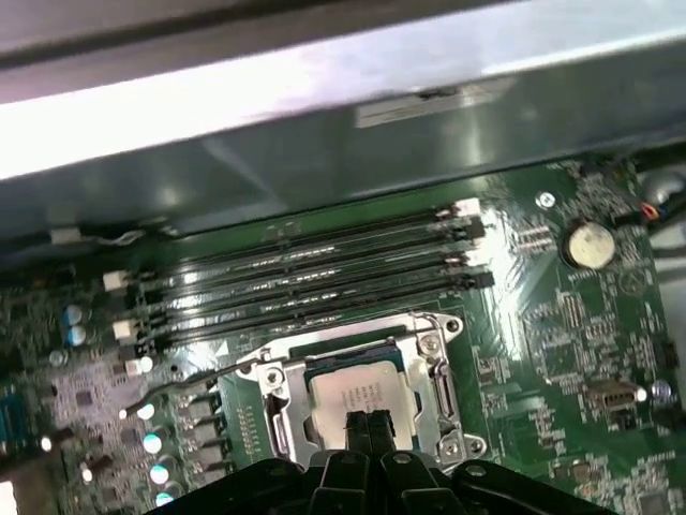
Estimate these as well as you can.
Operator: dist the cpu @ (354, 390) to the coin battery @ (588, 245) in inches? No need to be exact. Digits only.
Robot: 5
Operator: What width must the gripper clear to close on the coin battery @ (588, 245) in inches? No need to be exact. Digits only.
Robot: 1
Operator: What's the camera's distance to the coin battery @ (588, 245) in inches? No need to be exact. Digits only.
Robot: 7
